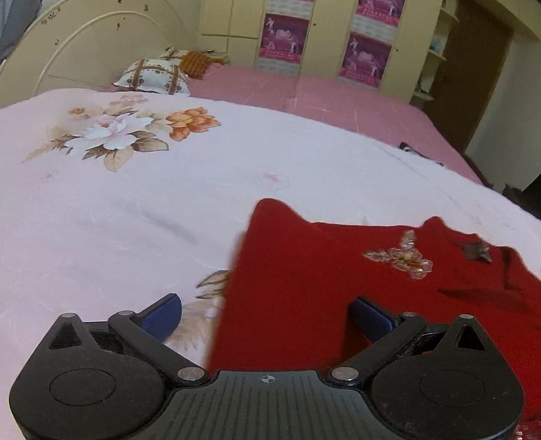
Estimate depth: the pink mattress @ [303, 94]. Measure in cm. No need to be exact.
Roughly 124 centimetres.

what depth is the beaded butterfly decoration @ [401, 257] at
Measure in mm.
The depth is 186 millimetres.

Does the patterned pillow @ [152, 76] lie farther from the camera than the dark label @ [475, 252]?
Yep.

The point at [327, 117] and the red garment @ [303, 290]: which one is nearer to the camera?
The red garment @ [303, 290] sits closer.

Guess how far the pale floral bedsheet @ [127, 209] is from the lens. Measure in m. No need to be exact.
Approximately 0.18 metres.

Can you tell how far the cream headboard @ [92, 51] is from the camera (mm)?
The cream headboard @ [92, 51] sits about 865 millimetres away.

